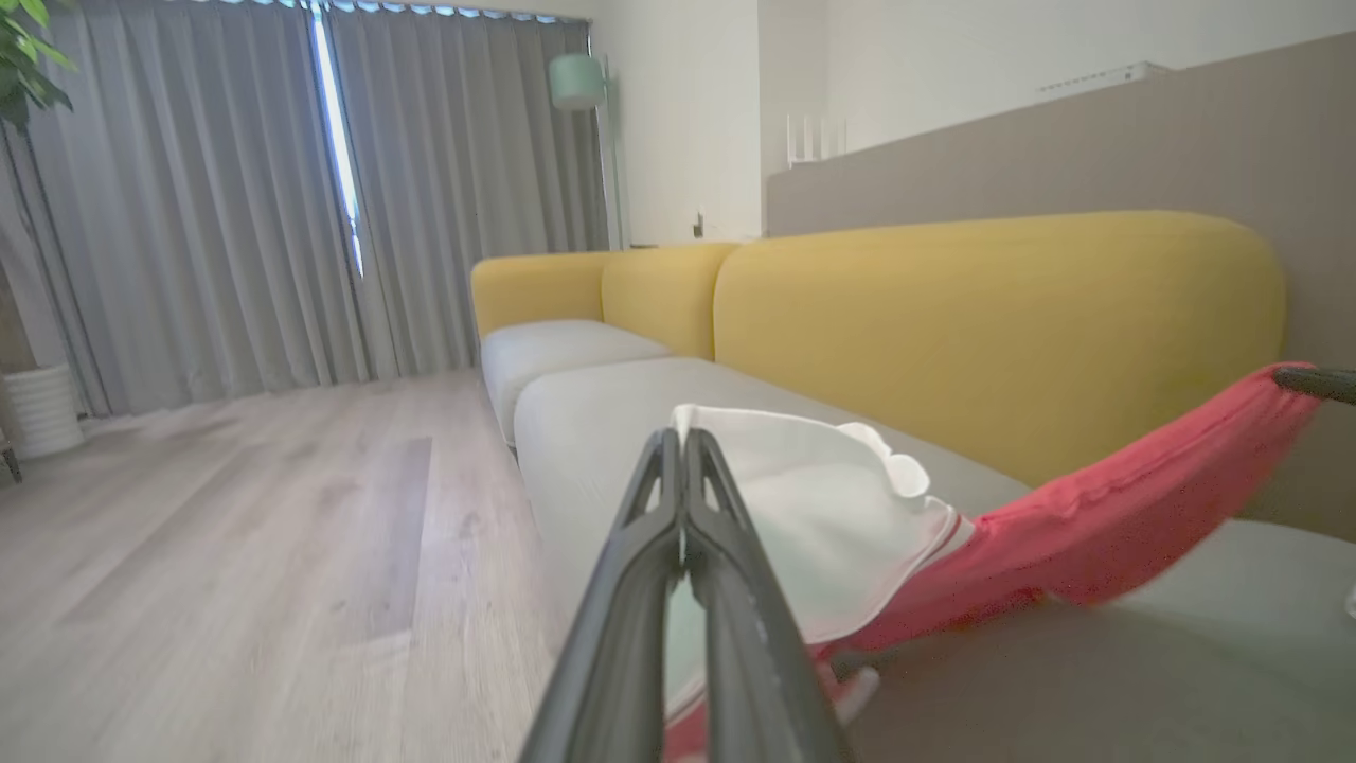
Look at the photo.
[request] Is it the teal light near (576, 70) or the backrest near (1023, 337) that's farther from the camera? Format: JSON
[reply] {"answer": "teal light"}
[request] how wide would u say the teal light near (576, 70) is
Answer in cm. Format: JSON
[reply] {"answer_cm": 28.3}
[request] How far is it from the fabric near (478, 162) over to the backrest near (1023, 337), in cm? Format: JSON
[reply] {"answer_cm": 316.4}
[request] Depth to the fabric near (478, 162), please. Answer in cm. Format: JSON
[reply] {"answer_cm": 303.9}
